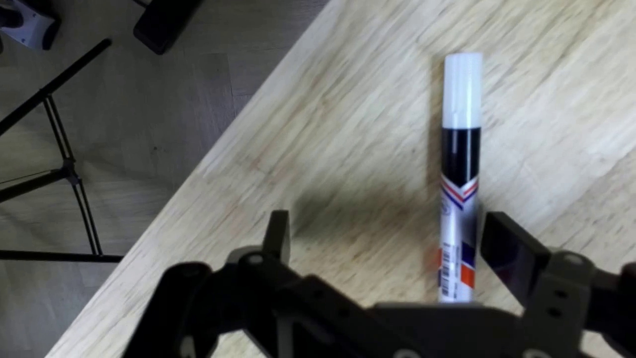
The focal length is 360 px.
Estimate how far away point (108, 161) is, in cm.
86.8
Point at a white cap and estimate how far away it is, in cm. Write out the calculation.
Location: (462, 63)
Edges: (461, 128), (463, 53)
Size in the image = √((463 − 461)² + (128 − 53)²) = 75 px
Actual size ≈ 2.8 cm
Depth = focal length × actual size ÷ size in the image = 360 × 2.8 ÷ 75 = 13.4 cm
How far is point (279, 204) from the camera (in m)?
0.164
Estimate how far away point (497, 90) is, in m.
0.152
